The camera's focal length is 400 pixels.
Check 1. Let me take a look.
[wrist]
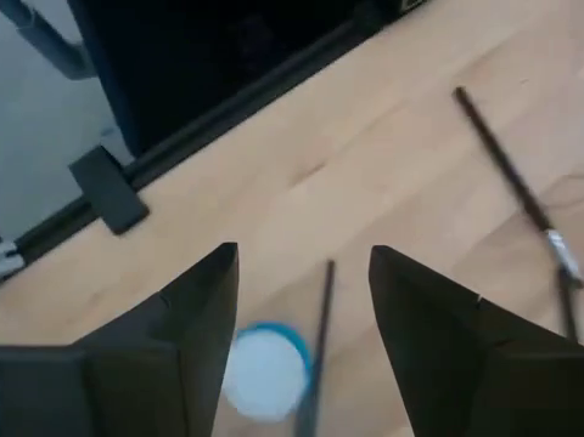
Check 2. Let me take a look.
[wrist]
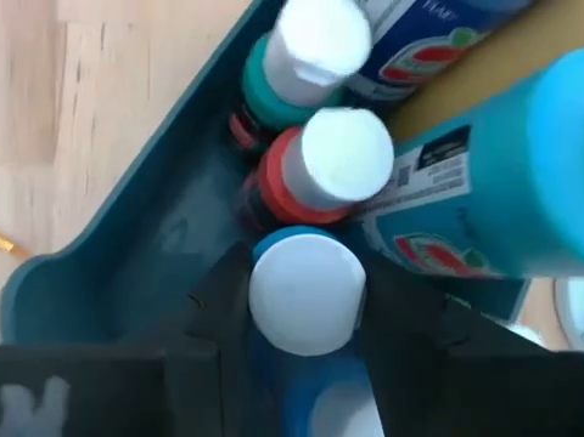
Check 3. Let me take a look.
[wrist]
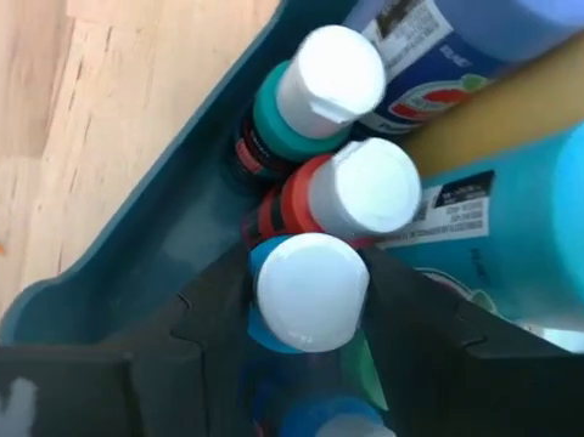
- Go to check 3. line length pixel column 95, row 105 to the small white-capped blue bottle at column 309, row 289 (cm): 15.1
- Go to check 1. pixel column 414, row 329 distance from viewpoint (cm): 8.1
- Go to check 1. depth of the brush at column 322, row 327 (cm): 22.0
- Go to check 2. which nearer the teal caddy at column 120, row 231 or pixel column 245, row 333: pixel column 245, row 333
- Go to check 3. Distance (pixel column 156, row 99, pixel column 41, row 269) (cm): 9.4
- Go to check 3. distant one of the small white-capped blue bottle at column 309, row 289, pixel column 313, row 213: pixel column 313, row 213
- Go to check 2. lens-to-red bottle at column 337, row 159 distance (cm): 10.6
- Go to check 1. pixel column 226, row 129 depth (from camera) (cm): 25.3
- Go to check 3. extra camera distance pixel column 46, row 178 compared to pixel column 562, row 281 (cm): 8.9
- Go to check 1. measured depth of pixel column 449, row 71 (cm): 26.3
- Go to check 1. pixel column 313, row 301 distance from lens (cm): 22.4
